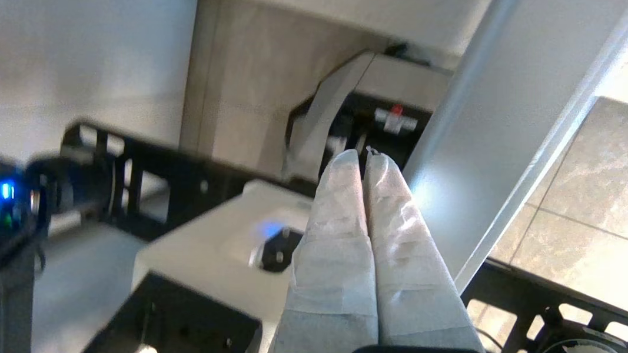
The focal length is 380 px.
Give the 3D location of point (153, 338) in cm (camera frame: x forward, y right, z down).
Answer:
(26.0, -11.1, 11.3)

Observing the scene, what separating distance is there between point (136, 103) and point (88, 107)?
17.1cm

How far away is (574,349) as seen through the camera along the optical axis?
0.36m

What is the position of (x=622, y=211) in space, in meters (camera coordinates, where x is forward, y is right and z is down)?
(0.966, 0.820, 0.093)

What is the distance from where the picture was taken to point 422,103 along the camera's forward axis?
40.27 inches

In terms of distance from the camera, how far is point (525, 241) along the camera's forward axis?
3.580 ft

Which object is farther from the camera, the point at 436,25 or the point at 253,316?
the point at 436,25

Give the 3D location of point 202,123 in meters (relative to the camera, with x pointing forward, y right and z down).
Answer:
(1.479, -0.430, -0.203)

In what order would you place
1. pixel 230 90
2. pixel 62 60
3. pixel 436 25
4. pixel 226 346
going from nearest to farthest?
pixel 226 346 → pixel 436 25 → pixel 62 60 → pixel 230 90

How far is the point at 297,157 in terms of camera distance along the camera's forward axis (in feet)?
3.76

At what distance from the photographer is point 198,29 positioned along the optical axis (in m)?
1.35

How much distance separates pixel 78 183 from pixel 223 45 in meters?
0.96

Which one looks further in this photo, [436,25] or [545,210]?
[545,210]

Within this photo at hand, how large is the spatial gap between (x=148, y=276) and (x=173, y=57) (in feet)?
3.88

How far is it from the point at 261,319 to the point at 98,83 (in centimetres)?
104.9

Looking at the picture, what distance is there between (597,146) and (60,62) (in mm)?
1392

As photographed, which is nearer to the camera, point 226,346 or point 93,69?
point 226,346

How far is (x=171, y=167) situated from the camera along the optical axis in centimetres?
54.6

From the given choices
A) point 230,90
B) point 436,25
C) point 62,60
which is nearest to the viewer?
point 436,25

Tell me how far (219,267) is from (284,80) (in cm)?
107.8

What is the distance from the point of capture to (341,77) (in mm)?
1078

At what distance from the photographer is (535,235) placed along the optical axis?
1078mm

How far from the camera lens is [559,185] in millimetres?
1011
